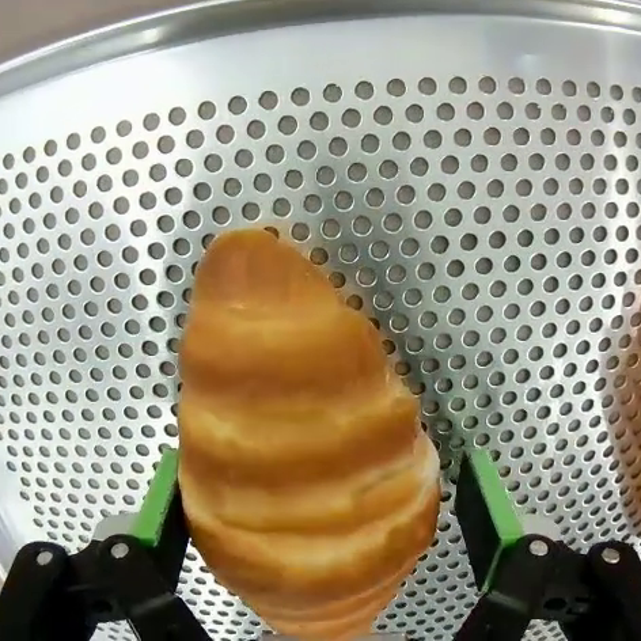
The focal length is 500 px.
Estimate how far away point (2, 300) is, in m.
0.135
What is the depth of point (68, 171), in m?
0.124
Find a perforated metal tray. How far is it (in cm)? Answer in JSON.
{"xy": [505, 169], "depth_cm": 12.4}
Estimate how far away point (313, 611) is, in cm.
11.4
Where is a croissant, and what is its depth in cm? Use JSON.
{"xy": [308, 470], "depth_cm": 10.5}
